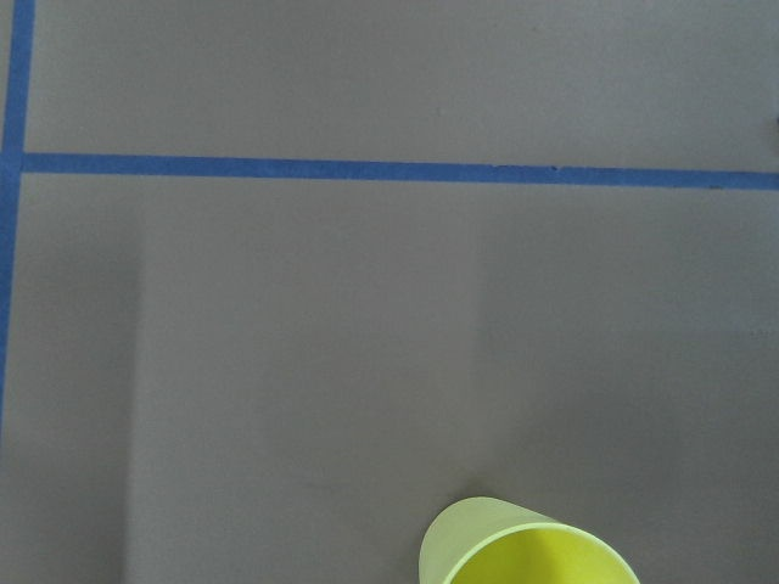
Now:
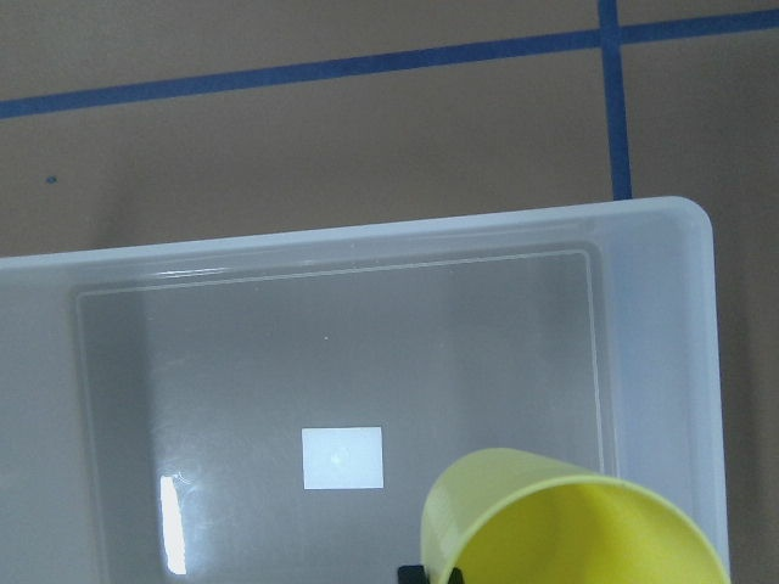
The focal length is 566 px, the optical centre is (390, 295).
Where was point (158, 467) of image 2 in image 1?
out of view
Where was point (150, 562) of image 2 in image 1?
out of view
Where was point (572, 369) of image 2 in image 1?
out of view
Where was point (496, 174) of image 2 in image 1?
out of view
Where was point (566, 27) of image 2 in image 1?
out of view
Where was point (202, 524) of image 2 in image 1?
out of view
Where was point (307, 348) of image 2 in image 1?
out of view
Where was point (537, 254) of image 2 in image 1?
out of view
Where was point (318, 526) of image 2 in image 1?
out of view
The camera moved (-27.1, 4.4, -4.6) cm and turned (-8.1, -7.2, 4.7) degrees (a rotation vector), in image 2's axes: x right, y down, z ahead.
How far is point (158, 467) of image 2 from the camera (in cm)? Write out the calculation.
In image 1: out of view, so can't triangulate
Estimated depth: about 31.7 cm
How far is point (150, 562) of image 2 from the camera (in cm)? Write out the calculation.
In image 1: out of view, so can't triangulate
Estimated depth: about 32.0 cm
